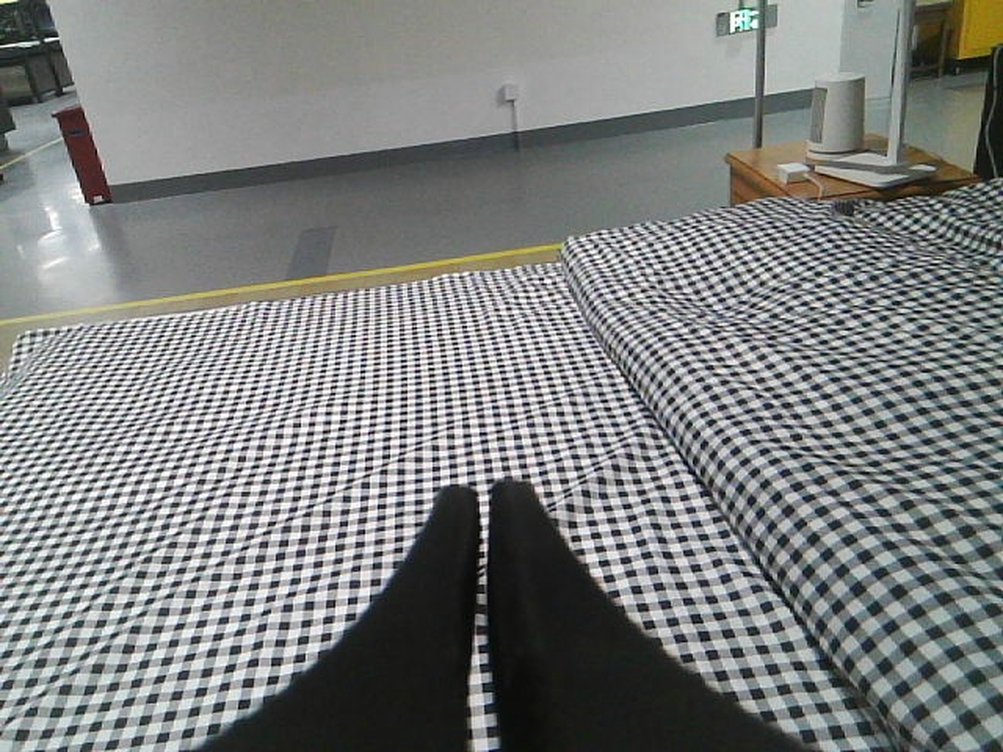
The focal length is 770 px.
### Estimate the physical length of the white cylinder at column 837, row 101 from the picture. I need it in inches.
around 7 inches

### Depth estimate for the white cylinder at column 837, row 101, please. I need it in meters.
1.84 meters, roughly.

